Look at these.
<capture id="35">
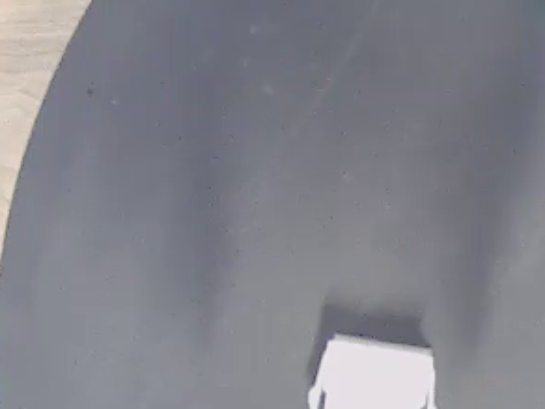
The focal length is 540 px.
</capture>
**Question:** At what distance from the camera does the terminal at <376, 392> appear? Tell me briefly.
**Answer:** I'd say 0.116 meters.

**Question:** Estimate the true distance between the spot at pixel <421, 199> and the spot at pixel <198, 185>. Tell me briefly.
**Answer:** About 0.059 meters.

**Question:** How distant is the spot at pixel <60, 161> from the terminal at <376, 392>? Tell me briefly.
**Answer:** It comes to 0.124 meters.

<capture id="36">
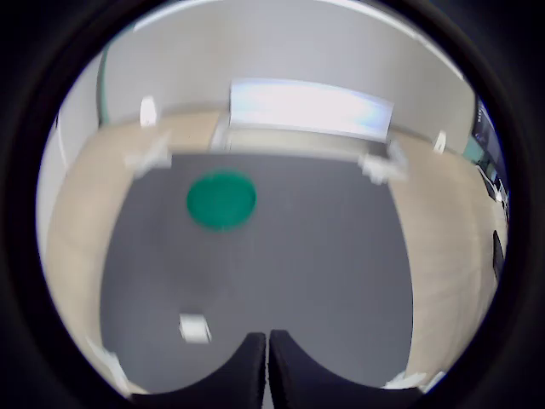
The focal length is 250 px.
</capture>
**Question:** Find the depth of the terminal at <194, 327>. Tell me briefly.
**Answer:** 0.189 meters, roughly.

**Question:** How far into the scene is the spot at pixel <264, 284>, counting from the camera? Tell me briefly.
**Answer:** Somewhere near 0.233 meters.

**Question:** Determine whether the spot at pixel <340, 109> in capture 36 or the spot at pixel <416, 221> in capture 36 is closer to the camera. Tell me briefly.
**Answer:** The spot at pixel <416, 221> in capture 36, by the look of it.

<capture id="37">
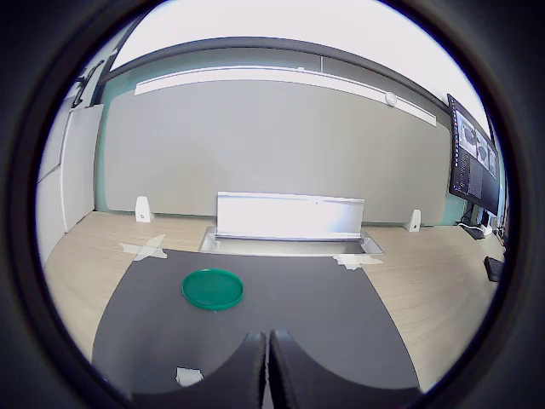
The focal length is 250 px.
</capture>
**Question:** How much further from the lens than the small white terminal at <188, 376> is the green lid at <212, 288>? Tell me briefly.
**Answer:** Around 0.158 meters, I think.

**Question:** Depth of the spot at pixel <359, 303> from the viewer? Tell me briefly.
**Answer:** I'd say 0.295 meters.

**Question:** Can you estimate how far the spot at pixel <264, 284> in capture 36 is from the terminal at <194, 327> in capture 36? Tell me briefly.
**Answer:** Roughly 0.088 meters.

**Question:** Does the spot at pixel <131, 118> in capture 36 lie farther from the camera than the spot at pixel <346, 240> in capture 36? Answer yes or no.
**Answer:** yes

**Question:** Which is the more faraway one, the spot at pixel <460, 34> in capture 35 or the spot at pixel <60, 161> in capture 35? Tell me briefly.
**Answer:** I'd go with the spot at pixel <60, 161> in capture 35.

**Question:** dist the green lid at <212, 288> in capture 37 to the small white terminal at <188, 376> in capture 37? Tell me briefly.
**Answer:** Close to 0.166 meters.

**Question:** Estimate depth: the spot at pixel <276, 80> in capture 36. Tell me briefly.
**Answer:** 0.370 meters from the camera.

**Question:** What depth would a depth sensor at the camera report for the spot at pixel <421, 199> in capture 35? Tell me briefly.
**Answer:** I'd say 0.127 meters.

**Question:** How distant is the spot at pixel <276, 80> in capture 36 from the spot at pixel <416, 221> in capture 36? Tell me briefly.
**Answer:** Roughly 0.335 meters in a straight line.

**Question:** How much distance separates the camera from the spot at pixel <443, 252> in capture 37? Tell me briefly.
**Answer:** About 0.437 meters.

